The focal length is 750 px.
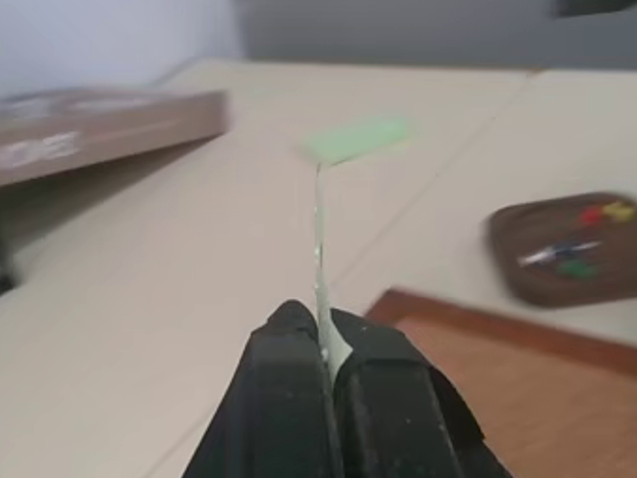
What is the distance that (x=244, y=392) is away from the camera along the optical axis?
7.1 cm

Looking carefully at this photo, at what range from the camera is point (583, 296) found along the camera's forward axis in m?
0.388

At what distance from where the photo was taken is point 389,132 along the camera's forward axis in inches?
24.71

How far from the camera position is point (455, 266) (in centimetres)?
44.1

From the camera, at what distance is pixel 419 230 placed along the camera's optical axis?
0.483 metres

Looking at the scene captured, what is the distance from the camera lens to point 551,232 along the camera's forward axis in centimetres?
43.5

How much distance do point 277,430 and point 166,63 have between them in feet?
2.811

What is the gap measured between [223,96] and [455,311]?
1.205 feet

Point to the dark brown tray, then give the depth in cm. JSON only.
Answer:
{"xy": [632, 270], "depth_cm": 39.3}

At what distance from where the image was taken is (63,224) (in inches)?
22.43

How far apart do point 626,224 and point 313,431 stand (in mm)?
402

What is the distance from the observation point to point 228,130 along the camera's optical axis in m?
0.690

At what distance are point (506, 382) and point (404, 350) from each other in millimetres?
269

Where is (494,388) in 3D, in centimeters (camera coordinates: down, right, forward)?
(6.7, 7.7, 33.1)

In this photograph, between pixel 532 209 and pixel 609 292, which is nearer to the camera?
pixel 609 292

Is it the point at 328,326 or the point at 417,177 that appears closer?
the point at 328,326

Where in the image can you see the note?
(319, 260)

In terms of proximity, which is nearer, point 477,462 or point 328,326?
point 477,462

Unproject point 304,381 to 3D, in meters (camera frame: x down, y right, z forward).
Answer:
(0.014, -0.001, 0.073)
